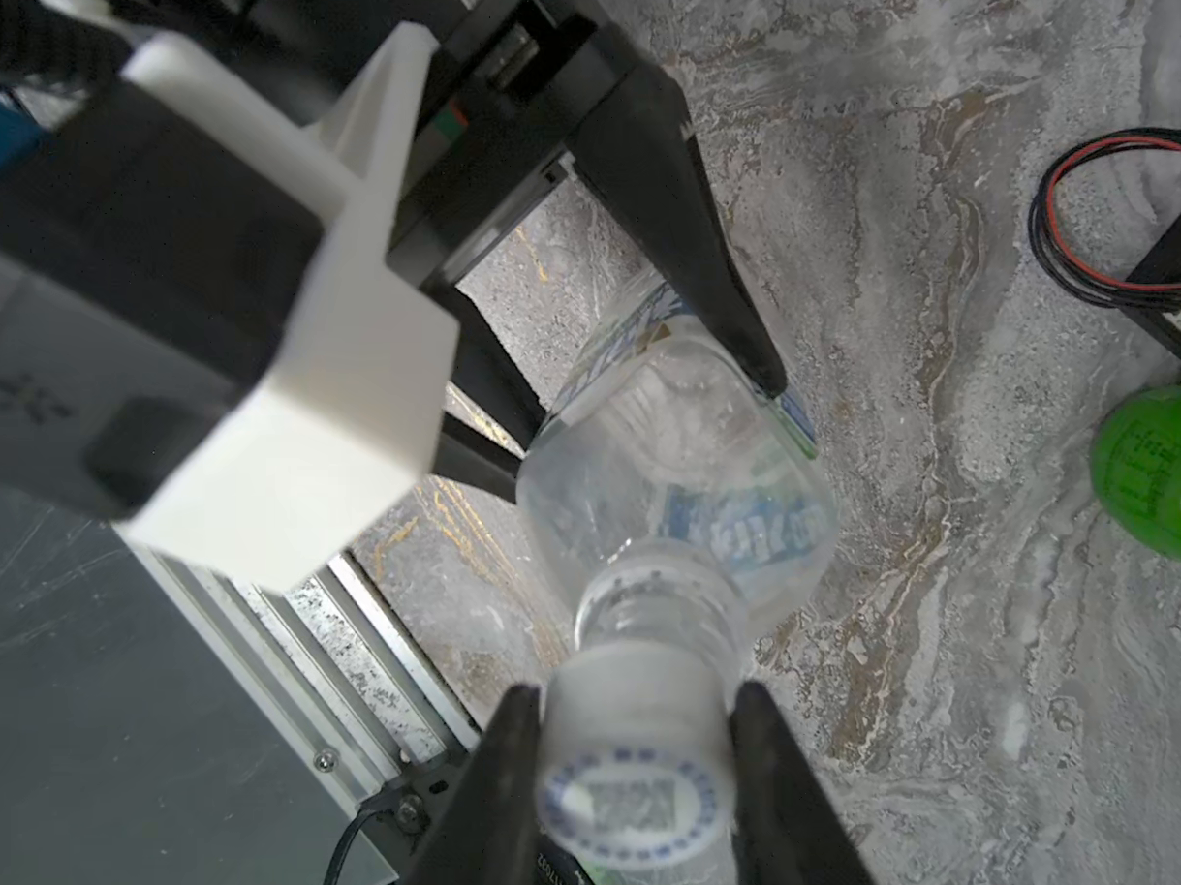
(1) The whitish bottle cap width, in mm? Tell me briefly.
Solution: The whitish bottle cap is roughly 24mm across.
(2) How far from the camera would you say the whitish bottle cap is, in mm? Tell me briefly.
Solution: The distance from the camera to the whitish bottle cap is 78mm.
